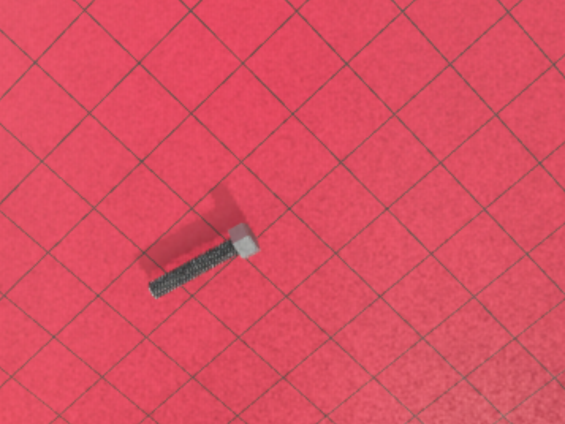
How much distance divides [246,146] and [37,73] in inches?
2.48

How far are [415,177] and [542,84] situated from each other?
44mm

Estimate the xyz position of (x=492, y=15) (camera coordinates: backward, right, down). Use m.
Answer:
(-0.240, 0.058, -0.054)

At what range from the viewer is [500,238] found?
266mm

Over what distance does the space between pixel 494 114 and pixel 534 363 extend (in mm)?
85

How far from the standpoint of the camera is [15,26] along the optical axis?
231mm

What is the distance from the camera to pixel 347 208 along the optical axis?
0.847ft

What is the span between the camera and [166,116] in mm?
244

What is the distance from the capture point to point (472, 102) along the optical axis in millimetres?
249

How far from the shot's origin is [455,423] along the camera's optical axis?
0.289m

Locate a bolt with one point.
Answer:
(208, 260)

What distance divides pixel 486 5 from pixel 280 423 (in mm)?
146

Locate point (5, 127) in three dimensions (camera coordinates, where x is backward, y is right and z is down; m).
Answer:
(-0.241, -0.080, -0.024)

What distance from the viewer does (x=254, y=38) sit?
23.8 cm

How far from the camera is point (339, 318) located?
0.272 meters
